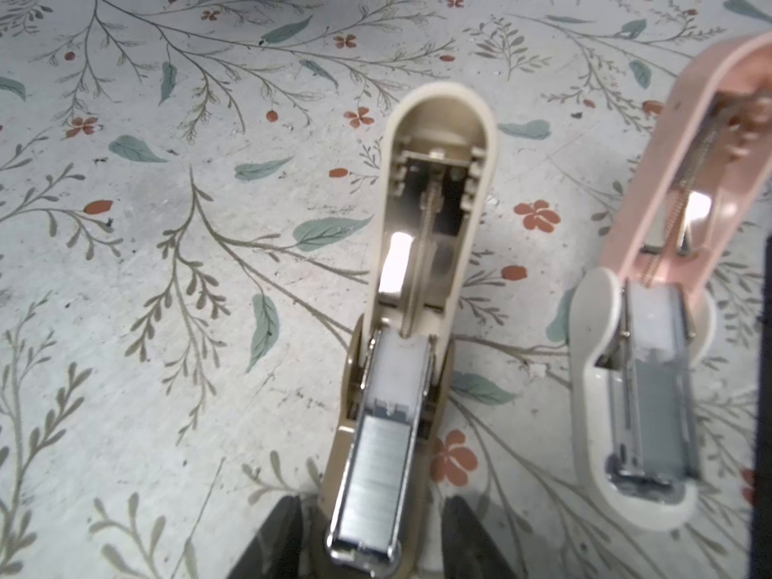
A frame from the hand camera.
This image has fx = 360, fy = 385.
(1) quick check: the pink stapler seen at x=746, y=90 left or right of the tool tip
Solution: right
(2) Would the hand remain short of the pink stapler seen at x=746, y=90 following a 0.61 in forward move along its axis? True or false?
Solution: true
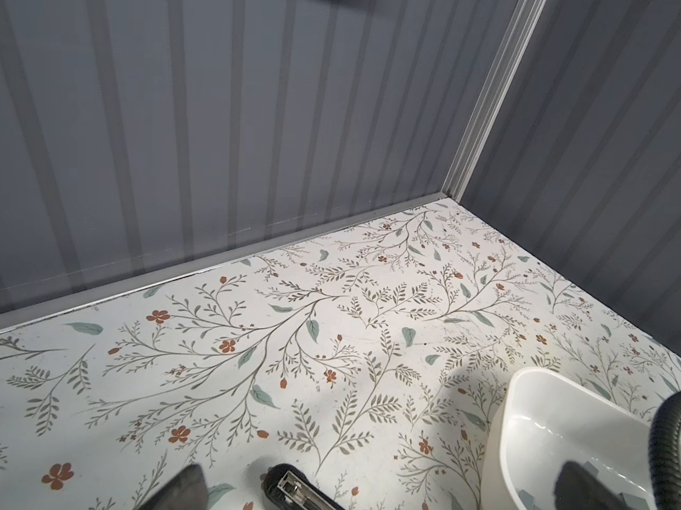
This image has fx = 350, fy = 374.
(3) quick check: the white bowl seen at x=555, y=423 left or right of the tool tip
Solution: right
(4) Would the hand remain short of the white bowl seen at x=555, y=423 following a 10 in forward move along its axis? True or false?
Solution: false
